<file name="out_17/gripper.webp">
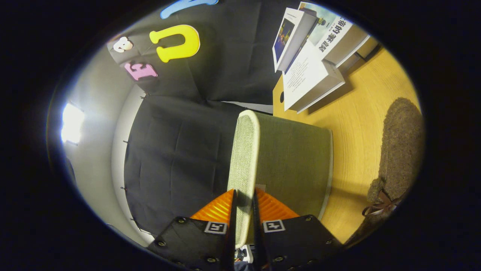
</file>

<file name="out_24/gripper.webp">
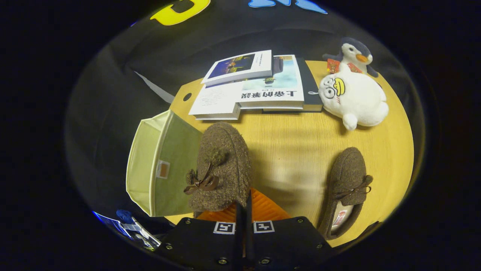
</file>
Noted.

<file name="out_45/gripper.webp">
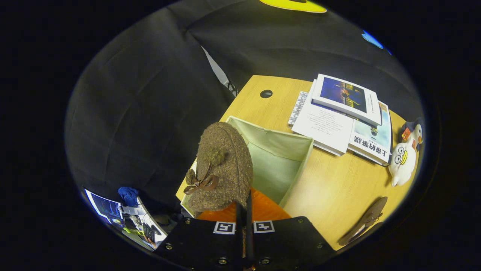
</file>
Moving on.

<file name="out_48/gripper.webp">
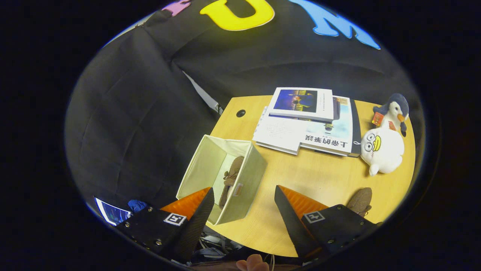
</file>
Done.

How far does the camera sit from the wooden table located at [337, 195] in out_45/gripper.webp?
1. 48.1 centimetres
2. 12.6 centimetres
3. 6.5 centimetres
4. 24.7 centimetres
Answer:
4. 24.7 centimetres
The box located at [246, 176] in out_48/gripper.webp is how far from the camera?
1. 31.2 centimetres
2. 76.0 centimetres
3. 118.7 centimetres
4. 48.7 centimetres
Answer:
1. 31.2 centimetres
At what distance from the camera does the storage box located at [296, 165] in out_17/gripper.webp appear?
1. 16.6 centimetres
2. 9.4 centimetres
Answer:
1. 16.6 centimetres
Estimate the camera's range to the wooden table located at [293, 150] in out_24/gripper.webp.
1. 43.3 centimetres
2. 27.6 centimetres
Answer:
2. 27.6 centimetres
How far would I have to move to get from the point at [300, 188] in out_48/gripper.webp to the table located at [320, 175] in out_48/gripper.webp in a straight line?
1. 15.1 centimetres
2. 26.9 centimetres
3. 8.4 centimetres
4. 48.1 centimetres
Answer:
3. 8.4 centimetres
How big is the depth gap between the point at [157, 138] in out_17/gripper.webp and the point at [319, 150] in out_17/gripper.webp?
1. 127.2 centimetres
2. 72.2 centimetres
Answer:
2. 72.2 centimetres
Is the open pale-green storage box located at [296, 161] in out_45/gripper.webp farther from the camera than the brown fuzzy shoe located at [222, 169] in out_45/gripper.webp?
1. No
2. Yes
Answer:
2. Yes
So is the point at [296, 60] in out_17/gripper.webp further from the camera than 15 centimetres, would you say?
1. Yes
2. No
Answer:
1. Yes
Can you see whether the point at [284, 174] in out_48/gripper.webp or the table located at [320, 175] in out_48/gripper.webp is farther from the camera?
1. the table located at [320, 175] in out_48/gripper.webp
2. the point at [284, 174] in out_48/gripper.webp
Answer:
2. the point at [284, 174] in out_48/gripper.webp
